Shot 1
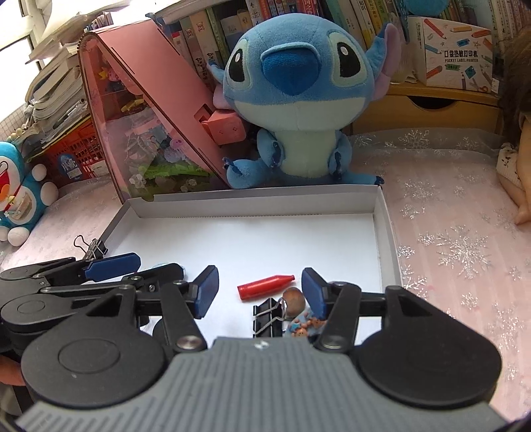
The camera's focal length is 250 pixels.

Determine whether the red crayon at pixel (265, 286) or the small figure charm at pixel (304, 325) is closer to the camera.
The small figure charm.
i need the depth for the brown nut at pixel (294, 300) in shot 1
Approx. 164 millimetres.
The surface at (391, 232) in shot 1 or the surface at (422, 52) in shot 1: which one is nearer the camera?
The surface at (391, 232) in shot 1.
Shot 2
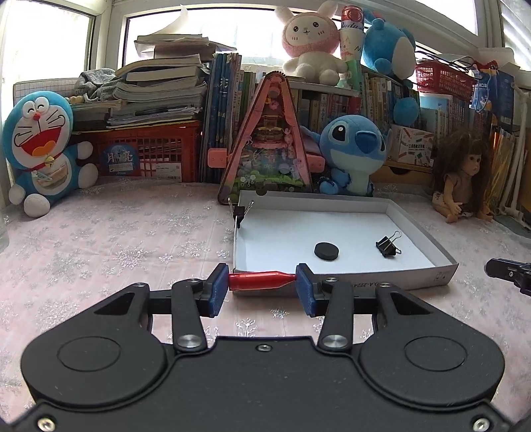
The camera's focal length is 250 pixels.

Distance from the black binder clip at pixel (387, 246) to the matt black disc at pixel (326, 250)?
Approx. 99 millimetres.
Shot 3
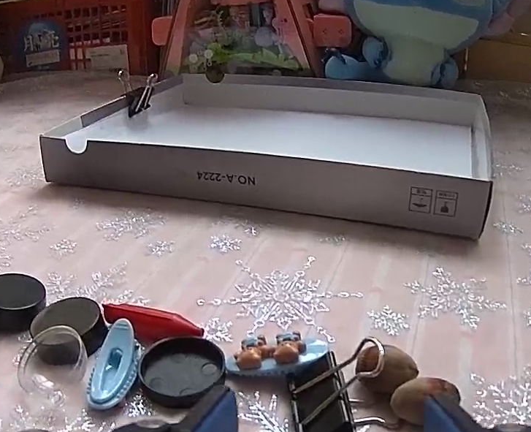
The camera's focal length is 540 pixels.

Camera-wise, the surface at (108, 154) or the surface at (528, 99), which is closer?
The surface at (108, 154).
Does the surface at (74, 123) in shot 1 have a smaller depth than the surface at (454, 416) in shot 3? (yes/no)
No.
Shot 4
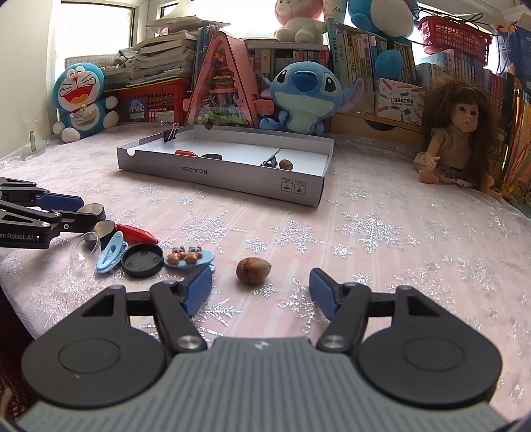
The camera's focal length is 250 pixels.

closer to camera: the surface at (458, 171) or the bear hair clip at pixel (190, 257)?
The bear hair clip at pixel (190, 257).
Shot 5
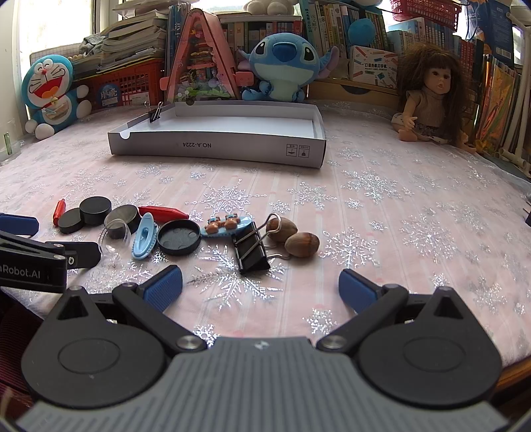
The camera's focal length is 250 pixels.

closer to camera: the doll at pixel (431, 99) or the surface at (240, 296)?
The surface at (240, 296).
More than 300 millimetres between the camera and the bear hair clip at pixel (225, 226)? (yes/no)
No.
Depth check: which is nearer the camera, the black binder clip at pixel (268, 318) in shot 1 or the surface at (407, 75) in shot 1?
The black binder clip at pixel (268, 318) in shot 1.
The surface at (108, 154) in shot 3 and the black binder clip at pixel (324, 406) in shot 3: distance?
Approx. 233 millimetres.
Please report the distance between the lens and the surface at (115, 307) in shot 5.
Approx. 74 millimetres.
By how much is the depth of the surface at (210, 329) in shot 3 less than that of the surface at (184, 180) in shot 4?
71 millimetres.
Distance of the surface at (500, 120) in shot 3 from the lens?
Approx. 502 millimetres.
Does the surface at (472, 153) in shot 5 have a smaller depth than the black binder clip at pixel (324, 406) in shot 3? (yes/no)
No.
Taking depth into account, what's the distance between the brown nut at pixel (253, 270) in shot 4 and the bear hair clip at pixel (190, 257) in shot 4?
Approx. 44 millimetres.
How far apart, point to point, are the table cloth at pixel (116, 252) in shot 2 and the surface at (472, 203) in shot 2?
Approx. 777 millimetres.
